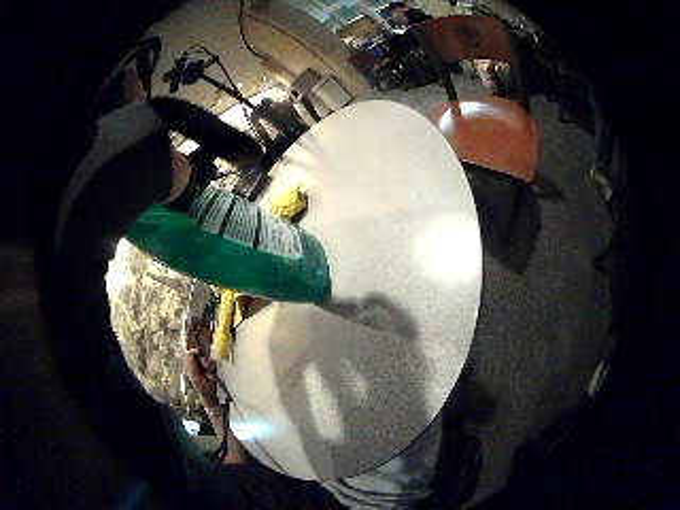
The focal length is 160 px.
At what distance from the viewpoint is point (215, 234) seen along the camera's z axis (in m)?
0.068

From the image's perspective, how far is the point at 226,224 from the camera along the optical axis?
0.075 m

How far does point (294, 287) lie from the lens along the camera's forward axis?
10.1 cm

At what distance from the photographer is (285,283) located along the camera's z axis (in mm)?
97
